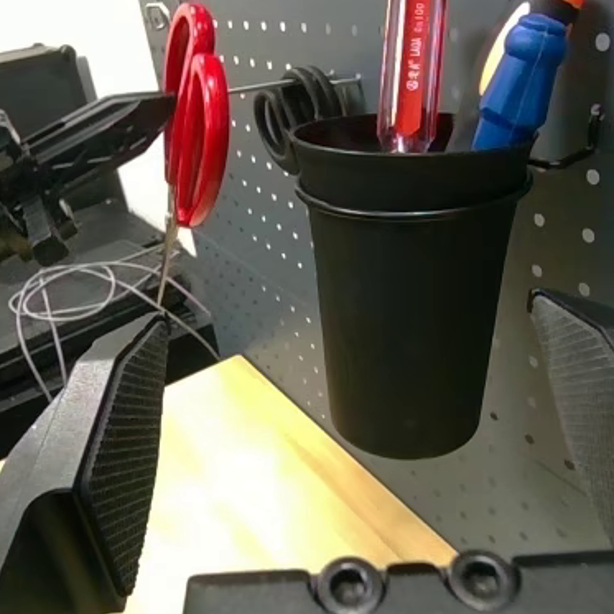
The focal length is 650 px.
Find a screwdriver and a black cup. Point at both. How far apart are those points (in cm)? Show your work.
Screwdriver: pixel (413, 38), depth ≈ 22.2 cm
Black cup: pixel (410, 229), depth ≈ 21.1 cm
Offset across the image ≈ 6.7 cm
Depth offset = 22.2 - 21.1 = 1.1 cm
Straight-line distance = √(offset across the image² + depth offset²) = √(6.7² + 1.1²) = 6.8 cm
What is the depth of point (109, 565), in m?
0.089
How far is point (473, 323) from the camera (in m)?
0.234
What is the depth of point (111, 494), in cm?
9.1
